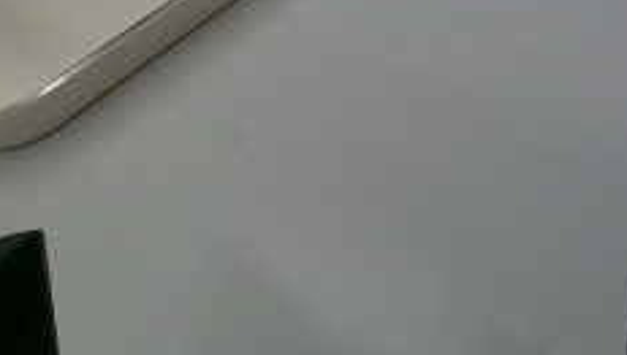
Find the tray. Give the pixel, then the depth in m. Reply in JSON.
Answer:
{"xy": [123, 58], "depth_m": 0.183}

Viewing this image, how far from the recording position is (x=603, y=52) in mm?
176

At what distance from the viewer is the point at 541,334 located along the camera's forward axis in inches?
4.89

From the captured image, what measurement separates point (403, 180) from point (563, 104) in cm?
5.1

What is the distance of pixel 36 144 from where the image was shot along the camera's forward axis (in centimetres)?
17.8

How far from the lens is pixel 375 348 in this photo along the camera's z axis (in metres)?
0.126

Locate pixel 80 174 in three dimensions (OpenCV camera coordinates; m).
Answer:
(-0.068, -0.001, 0.168)

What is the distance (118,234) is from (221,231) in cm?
2.8

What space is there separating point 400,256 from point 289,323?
3.1 centimetres

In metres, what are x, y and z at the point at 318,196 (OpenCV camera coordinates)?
(0.001, 0.005, 0.154)

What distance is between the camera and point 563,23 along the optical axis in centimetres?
18.6

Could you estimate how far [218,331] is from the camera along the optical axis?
5.19 inches

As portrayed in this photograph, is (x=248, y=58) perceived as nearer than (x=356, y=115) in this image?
No

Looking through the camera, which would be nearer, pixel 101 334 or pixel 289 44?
pixel 101 334

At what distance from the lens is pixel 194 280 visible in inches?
5.56

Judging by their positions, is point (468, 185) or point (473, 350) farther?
point (468, 185)

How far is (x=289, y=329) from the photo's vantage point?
0.130 m

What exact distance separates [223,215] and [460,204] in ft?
0.196
